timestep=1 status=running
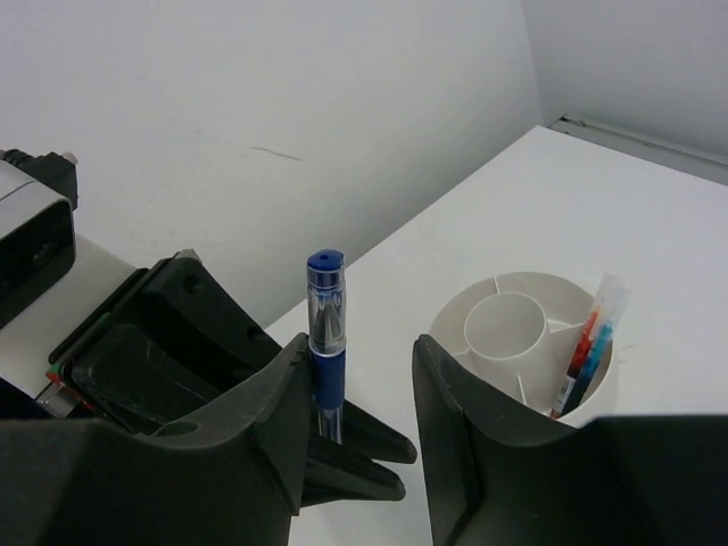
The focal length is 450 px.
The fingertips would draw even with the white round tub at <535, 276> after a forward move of 17.5 cm.
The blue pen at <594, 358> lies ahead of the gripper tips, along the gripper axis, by 8.7 cm.
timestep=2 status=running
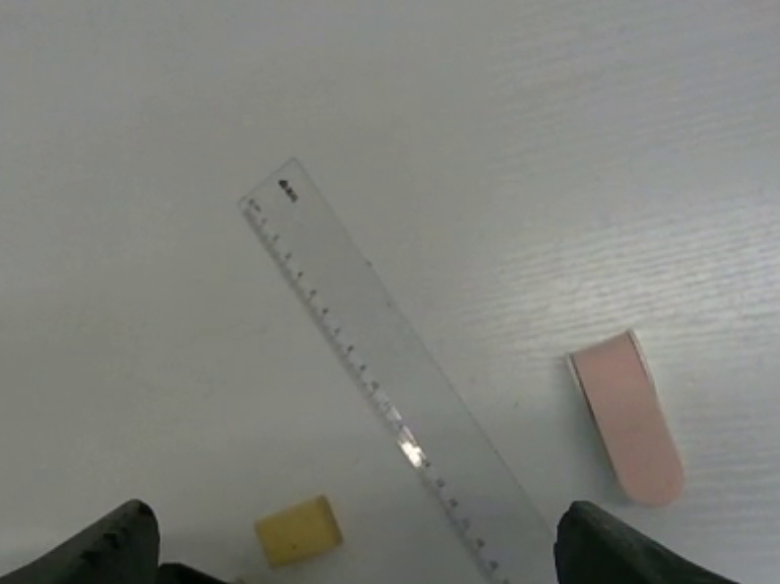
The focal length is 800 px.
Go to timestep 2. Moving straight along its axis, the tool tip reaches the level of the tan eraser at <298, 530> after 10.2 cm.
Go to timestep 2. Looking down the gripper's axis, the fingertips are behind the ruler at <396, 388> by 14.6 cm.
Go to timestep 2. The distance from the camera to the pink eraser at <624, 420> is 28.6 cm.
